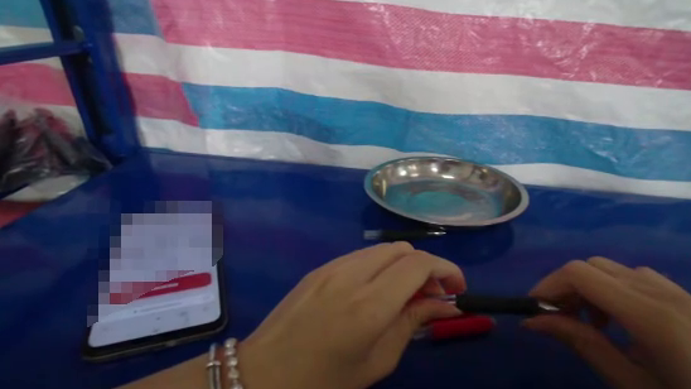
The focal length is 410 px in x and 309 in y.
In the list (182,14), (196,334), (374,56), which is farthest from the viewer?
(182,14)

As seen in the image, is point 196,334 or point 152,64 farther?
point 152,64

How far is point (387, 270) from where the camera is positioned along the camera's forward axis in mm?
194

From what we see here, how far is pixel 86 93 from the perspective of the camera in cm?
46.0

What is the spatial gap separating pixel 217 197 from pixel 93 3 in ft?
1.028

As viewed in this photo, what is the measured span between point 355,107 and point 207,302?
0.270 meters

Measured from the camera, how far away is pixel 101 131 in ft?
1.629

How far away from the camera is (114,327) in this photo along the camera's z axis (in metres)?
0.262

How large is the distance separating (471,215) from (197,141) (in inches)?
13.41

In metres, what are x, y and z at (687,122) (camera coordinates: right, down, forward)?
(0.362, -0.100, 0.404)

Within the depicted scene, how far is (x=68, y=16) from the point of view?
398 millimetres

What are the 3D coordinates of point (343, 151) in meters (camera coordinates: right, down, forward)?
(-0.002, -0.067, 0.478)

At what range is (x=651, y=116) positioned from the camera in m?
0.402

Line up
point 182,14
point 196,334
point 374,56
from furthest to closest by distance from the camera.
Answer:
point 182,14 > point 374,56 > point 196,334

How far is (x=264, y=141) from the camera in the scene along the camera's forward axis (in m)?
0.515

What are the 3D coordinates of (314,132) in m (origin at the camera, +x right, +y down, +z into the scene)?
(-0.036, -0.096, 0.476)

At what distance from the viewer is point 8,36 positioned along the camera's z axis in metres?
0.484

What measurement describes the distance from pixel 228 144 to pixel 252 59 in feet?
0.476

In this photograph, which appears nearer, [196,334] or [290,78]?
[196,334]

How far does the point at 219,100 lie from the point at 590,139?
0.426 metres

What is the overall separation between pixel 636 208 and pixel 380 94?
0.377 metres

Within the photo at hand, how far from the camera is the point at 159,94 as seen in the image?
0.470 m
